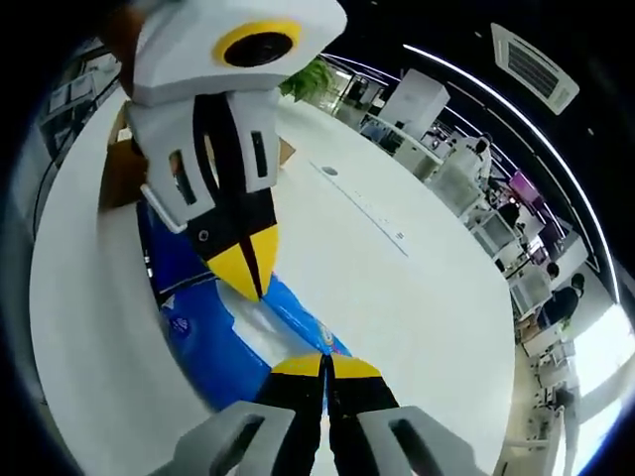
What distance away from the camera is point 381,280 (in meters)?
0.29

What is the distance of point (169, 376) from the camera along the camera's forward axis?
0.11 m

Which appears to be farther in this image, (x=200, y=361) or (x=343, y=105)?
(x=343, y=105)

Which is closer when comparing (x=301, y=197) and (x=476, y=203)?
(x=301, y=197)

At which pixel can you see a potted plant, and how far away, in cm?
(317, 76), 49.1 cm

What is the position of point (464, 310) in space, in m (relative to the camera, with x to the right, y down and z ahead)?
(0.277, 0.110, 0.345)

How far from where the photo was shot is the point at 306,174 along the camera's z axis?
1.283 ft

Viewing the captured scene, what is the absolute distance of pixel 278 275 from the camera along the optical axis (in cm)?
22.0

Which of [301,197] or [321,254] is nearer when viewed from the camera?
[321,254]

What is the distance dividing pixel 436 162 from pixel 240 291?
10.635ft

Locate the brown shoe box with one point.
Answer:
(117, 178)

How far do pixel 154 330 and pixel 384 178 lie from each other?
2.122 feet

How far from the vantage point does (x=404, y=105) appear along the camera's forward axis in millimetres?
3798

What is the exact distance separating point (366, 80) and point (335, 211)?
6.52 m

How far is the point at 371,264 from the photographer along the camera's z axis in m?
0.30

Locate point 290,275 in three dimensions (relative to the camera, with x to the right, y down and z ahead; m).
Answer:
(-0.040, 0.021, 0.227)

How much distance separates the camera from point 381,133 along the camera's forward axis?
363.6cm

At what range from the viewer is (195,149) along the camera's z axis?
2.80 inches

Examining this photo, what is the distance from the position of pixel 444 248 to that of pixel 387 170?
14.42 inches
